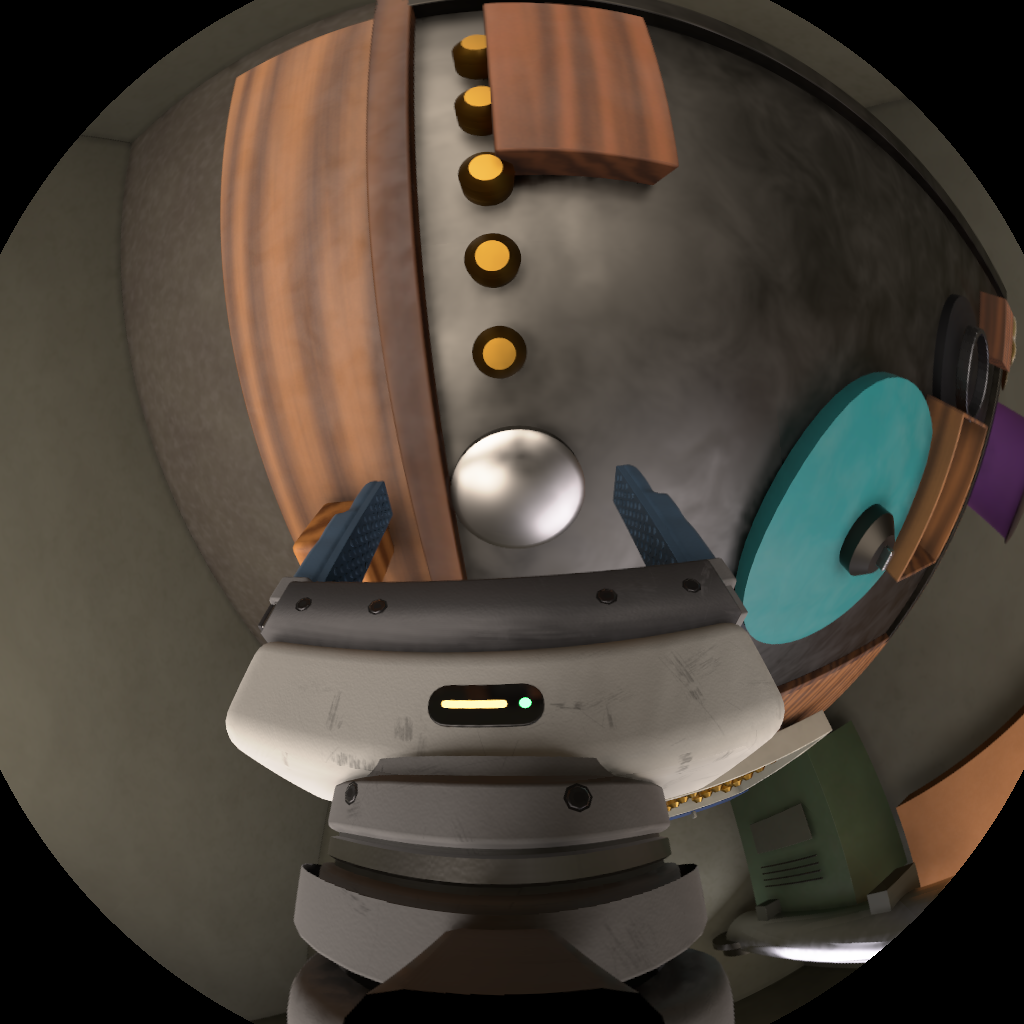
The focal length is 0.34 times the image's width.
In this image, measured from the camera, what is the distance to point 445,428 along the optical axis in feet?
0.663

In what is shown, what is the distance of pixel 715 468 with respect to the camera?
219 mm

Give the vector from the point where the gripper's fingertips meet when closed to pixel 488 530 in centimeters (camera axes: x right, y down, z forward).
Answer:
(-1.0, 2.3, 6.5)

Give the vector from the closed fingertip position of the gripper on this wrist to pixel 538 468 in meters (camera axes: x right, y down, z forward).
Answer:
(0.022, -0.016, 0.043)

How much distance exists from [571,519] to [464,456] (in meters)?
0.081

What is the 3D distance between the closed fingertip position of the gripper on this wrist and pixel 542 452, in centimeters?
5.1

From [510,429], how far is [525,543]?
80mm

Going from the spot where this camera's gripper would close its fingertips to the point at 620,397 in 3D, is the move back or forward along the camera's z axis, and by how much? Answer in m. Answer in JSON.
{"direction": "forward", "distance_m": 0.030}

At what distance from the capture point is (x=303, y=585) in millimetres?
77

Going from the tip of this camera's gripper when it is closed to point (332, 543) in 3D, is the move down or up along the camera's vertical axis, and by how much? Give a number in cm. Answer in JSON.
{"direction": "down", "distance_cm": 2.2}

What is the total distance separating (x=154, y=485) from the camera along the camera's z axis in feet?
3.233

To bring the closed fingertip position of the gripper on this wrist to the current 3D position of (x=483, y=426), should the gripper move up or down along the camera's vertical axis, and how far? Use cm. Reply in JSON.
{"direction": "up", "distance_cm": 4.1}

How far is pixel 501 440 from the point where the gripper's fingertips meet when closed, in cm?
4.5

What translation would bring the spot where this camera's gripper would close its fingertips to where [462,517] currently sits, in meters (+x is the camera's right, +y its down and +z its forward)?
(-0.027, 0.014, 0.060)

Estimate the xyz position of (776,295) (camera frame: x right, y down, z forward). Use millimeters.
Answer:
(178, -145, 151)

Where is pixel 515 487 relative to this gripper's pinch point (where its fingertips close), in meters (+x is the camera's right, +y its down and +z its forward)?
(0.008, -0.005, 0.049)

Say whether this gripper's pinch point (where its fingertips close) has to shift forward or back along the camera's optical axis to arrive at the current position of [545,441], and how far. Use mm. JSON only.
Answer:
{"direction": "forward", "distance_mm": 35}

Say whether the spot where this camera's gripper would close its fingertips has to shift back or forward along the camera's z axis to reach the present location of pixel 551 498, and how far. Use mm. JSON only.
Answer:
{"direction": "forward", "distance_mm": 54}

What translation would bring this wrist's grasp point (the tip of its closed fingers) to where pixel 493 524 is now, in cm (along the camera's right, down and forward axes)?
(-0.6, 1.9, 6.3)

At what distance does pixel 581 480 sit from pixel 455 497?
80mm
